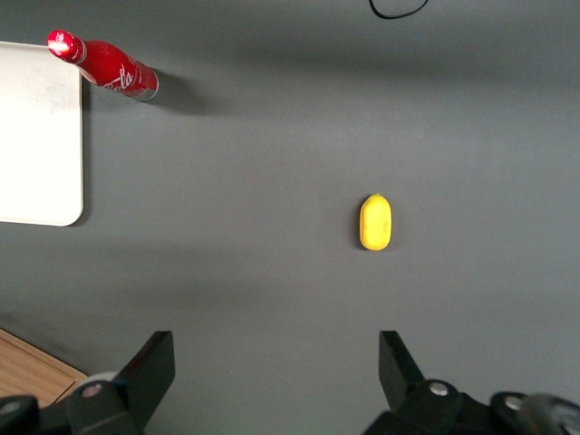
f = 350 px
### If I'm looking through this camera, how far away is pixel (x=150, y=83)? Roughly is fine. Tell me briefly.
The camera is 19in from pixel (x=150, y=83).

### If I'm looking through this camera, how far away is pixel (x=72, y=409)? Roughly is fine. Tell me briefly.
The camera is 4in from pixel (x=72, y=409).

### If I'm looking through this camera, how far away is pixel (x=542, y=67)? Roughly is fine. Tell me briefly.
The camera is 21in from pixel (x=542, y=67).

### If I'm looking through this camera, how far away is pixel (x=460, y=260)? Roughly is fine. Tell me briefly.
The camera is 23in from pixel (x=460, y=260).

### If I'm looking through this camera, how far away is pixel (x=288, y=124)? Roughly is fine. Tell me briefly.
The camera is 21in from pixel (x=288, y=124).

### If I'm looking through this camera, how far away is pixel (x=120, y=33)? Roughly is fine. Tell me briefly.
The camera is 20in from pixel (x=120, y=33).

